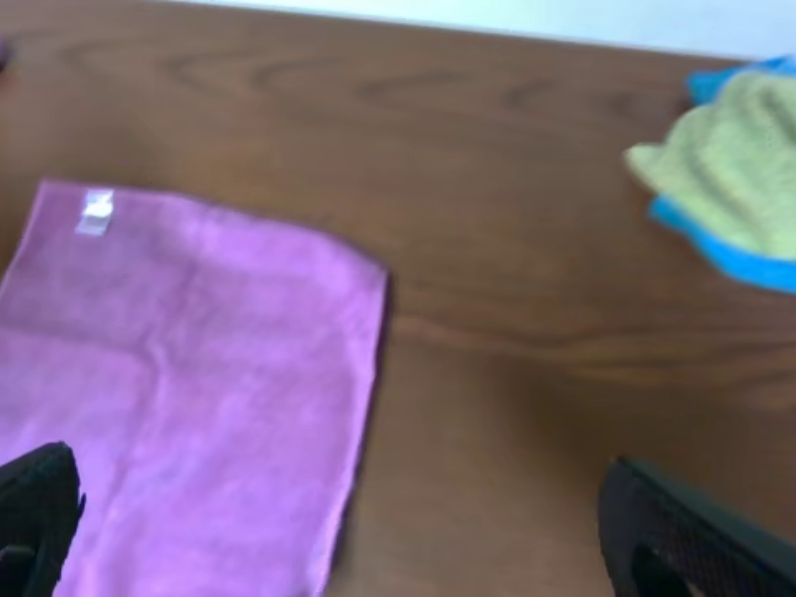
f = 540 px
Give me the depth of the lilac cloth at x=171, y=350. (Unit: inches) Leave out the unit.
15.0

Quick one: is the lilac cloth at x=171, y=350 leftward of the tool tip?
yes

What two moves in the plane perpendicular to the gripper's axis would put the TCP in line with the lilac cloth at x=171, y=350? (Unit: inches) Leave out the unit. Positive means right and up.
[-4.6, -4.8]

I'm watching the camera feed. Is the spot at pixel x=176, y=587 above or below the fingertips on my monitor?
below

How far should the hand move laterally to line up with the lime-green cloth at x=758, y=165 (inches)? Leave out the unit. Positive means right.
+11.9

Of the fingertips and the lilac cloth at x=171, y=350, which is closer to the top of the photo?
the lilac cloth at x=171, y=350

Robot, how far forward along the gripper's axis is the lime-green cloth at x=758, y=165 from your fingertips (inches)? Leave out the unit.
12.5

